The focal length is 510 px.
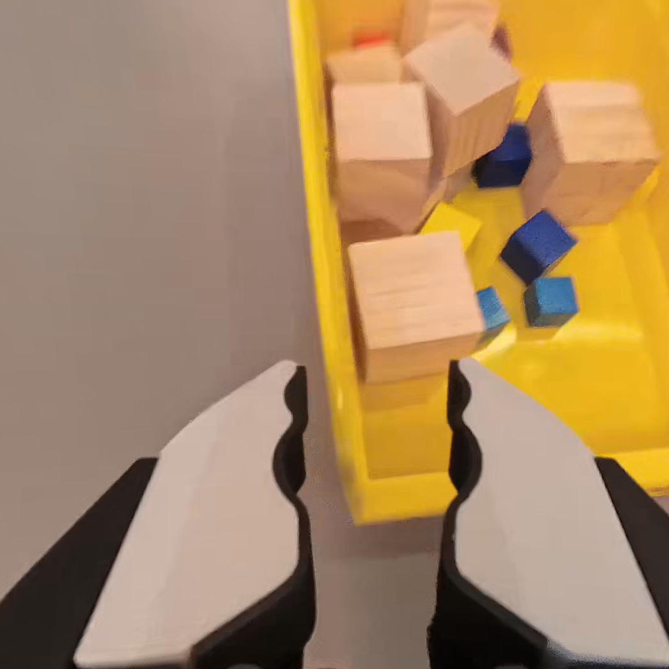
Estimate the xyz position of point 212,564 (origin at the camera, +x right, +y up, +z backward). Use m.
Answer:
(-0.017, -0.033, -0.071)

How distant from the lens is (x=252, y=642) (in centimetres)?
6.4

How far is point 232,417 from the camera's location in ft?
0.342

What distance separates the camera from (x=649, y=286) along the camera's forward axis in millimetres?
279

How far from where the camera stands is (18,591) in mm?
69

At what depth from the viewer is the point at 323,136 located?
0.708 ft

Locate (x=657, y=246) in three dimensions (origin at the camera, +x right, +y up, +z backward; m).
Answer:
(0.187, 0.048, -0.288)

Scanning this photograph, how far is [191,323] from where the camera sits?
277 millimetres

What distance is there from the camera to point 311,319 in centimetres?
27.6

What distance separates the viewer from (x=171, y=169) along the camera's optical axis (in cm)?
31.6

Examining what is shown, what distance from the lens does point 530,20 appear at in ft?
1.070
